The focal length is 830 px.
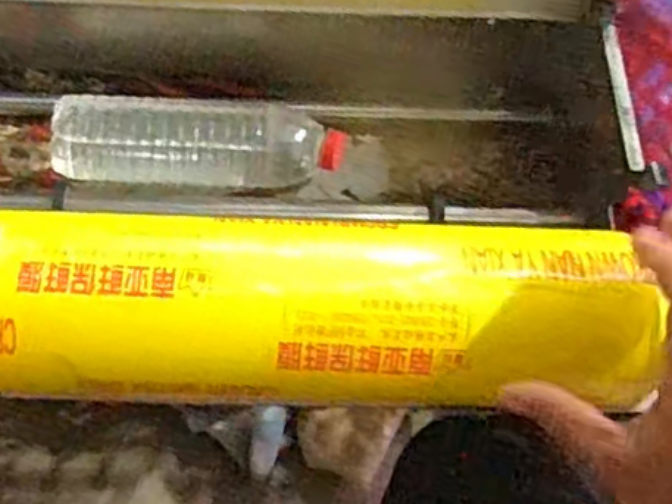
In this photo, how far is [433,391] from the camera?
44.1 cm

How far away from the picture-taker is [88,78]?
0.67 metres

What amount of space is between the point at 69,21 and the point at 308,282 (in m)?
0.35

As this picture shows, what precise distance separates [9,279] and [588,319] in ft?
0.95

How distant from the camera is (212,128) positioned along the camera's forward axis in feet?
1.94

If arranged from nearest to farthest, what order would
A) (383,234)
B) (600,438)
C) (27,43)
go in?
(600,438), (383,234), (27,43)

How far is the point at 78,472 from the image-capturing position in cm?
84.4

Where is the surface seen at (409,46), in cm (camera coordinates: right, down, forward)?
(5.9, -16.6, 66.6)

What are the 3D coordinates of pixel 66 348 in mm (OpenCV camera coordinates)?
(-136, 49, 417)

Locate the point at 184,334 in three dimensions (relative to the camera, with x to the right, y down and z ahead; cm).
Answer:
(-7.6, 4.1, 41.8)

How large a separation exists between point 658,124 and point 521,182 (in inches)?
4.22

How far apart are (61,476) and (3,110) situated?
0.39 meters

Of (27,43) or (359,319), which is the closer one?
(359,319)

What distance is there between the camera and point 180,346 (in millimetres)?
421

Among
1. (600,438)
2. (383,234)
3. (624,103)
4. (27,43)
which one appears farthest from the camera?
(27,43)

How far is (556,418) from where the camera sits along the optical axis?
415 millimetres

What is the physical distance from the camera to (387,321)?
42.6 cm

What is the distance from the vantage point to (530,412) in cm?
42.4

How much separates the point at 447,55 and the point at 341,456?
409 millimetres

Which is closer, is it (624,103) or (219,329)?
(219,329)

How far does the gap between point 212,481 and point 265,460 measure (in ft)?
0.21

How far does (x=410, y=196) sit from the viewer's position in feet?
2.15

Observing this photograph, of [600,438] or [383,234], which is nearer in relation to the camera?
[600,438]
